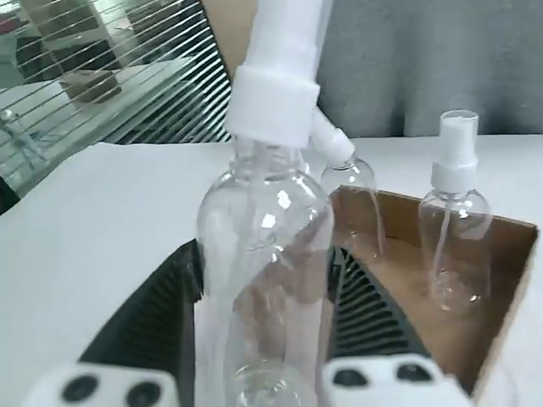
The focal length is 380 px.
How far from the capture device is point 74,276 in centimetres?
44.8

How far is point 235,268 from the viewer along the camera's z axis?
11.6 centimetres

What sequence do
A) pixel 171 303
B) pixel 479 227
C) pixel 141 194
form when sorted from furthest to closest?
pixel 141 194 → pixel 479 227 → pixel 171 303

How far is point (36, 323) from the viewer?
40.1cm

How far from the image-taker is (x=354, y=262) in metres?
0.12

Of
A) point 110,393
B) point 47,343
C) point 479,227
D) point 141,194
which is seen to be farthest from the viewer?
point 141,194

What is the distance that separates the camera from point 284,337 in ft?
0.43

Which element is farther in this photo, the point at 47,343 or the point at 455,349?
the point at 47,343

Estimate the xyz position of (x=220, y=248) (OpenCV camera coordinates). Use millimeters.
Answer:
(-18, 13, 116)

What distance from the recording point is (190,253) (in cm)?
12.4

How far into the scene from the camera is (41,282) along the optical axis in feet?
1.50

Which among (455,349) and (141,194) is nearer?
(455,349)

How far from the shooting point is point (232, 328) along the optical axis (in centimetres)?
12.7

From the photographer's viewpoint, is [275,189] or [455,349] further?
[455,349]

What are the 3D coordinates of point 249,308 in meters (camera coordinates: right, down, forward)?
(-0.009, 0.034, 0.123)

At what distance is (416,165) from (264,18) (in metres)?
0.39

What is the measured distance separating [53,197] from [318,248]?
64.6 cm

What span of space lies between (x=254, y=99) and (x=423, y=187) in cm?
36.0

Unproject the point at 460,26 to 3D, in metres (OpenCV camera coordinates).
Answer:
(0.180, -0.175, 0.380)

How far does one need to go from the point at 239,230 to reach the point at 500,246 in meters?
0.25

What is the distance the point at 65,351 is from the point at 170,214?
19.4 centimetres

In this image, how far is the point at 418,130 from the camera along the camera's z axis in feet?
1.57

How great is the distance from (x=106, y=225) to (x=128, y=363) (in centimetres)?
48.2
